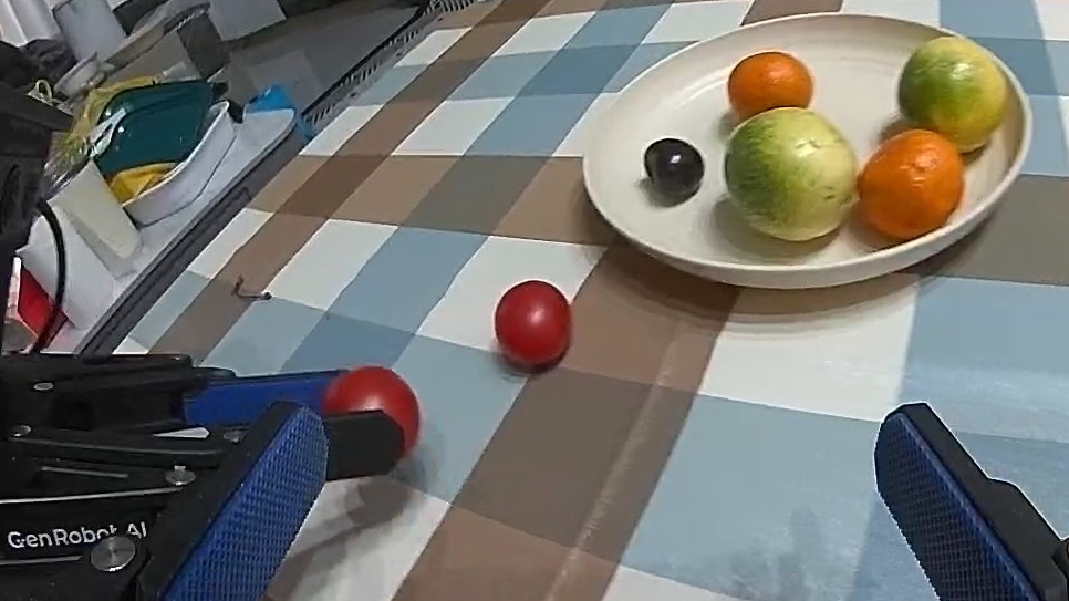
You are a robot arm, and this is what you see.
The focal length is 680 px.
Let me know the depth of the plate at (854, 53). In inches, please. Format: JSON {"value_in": 13}
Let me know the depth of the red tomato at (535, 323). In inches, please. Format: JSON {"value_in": 9}
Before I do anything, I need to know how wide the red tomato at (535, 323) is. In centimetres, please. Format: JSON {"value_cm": 3}
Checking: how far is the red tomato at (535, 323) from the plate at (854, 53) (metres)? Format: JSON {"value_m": 0.22}
